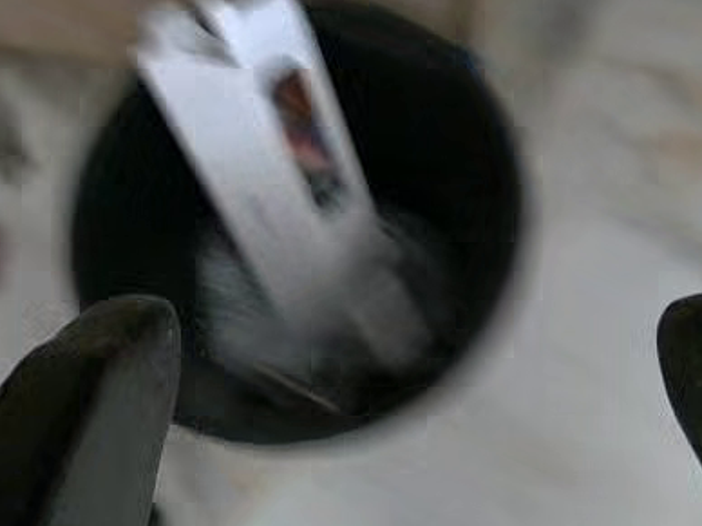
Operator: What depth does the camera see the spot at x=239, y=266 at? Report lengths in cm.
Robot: Somewhere near 65 centimetres.
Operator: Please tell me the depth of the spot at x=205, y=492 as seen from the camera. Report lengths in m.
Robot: That's 0.70 metres.
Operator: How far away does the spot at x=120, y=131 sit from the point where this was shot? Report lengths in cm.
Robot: The depth is 52 centimetres.
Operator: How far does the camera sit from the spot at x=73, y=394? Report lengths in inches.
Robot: Maybe 3 inches.
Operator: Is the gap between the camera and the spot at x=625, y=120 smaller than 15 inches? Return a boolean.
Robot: false
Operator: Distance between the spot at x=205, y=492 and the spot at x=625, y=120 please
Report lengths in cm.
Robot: Approximately 60 centimetres.
